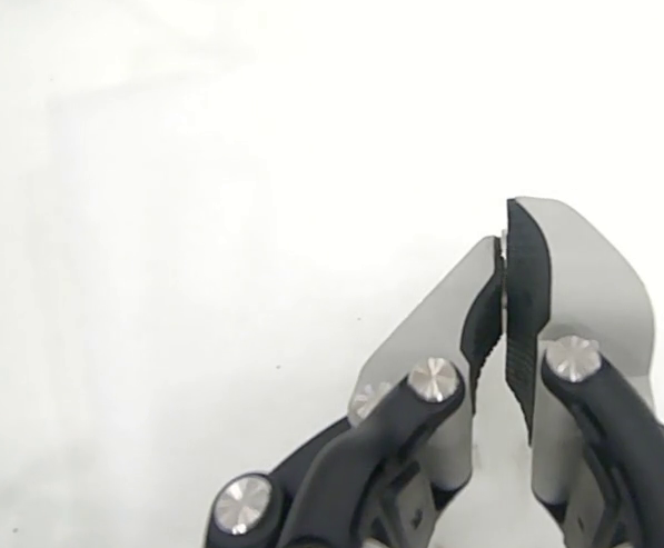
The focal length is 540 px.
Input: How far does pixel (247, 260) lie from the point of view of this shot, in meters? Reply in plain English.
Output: In this image, the depth of pixel (247, 260) is roughly 0.170 m.
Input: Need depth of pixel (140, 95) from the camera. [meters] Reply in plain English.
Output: Pixel (140, 95) sits 0.190 m from the camera.
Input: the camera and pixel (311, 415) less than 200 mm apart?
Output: Yep.
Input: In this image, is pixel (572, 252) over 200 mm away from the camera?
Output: Nope.
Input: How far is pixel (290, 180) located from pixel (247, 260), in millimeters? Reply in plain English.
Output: The vector from pixel (290, 180) to pixel (247, 260) has a length of 28 mm.
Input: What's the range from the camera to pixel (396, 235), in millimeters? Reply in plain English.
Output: Pixel (396, 235) sits 164 mm from the camera.
